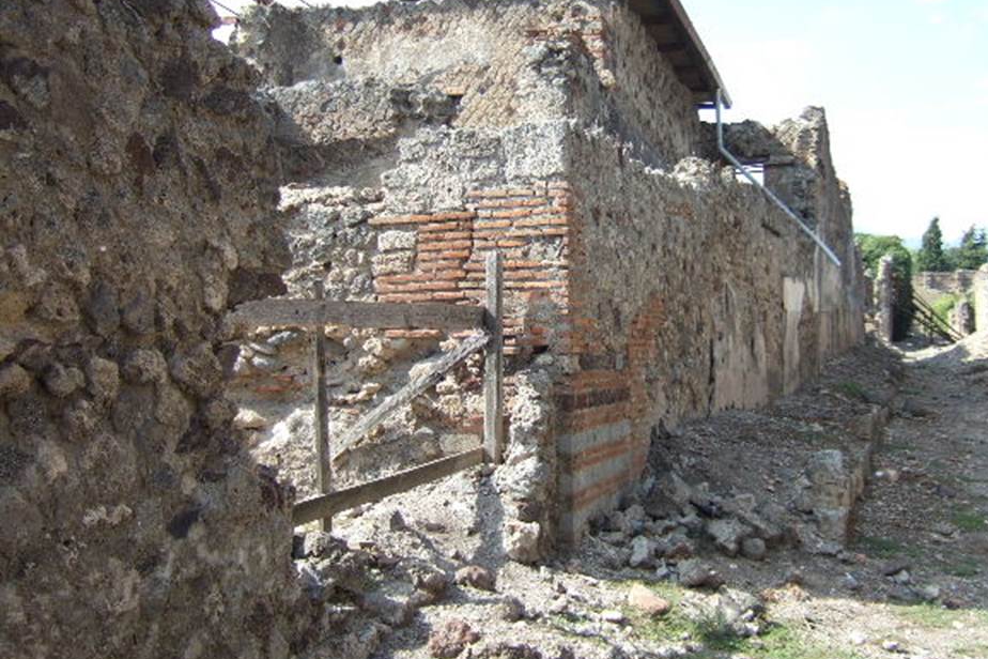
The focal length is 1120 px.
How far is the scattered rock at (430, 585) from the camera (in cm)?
413.3
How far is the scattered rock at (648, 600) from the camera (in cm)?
475.4
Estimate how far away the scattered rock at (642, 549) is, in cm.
553.1
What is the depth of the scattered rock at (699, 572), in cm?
529.3
